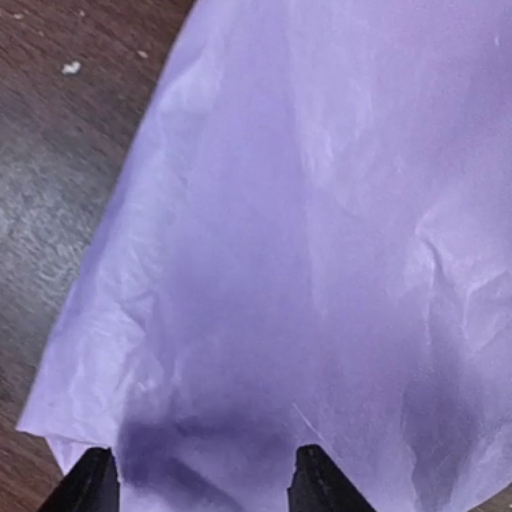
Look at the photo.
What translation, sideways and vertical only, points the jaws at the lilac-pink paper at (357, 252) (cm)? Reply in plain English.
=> Adjust 4.0 centimetres right and 3.4 centimetres up.
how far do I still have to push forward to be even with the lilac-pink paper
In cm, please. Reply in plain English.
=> 3.9 centimetres more.
